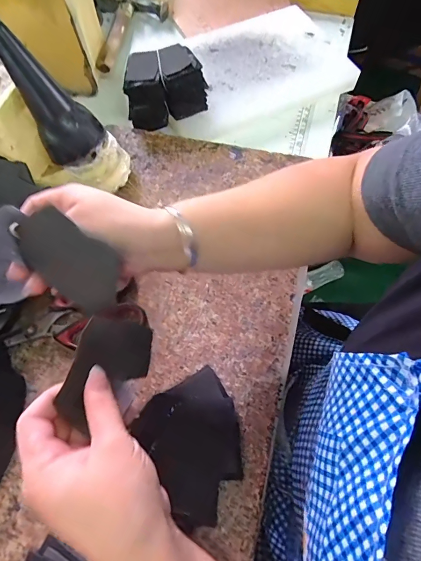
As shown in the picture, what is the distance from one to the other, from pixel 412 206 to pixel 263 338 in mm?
190

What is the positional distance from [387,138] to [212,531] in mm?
781

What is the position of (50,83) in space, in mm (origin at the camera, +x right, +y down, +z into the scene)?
(-164, -202, 362)

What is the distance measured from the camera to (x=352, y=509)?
173mm

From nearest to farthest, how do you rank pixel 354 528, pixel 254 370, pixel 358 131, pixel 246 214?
pixel 354 528
pixel 246 214
pixel 254 370
pixel 358 131

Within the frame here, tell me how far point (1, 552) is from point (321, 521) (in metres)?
0.278

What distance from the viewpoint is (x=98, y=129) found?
402 mm

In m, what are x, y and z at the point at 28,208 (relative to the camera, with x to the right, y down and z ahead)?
(-0.152, -0.060, 0.295)

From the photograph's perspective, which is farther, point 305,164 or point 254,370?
point 254,370

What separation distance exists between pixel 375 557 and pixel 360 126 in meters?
0.891

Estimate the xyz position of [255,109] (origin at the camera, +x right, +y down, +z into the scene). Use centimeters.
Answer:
(6.7, -25.5, 52.5)

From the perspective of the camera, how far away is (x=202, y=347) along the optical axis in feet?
1.219

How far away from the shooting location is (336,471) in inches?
7.75

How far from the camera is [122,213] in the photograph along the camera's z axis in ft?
0.869

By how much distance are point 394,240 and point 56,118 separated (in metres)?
0.353

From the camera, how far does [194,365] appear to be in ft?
1.191

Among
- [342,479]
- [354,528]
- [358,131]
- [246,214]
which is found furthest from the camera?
[358,131]

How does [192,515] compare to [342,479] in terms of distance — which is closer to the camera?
[342,479]

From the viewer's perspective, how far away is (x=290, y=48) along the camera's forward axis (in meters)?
0.556

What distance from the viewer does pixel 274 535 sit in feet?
1.135

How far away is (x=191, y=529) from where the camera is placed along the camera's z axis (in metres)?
0.304

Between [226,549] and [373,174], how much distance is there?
33.3 centimetres

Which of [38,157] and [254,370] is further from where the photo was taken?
[38,157]
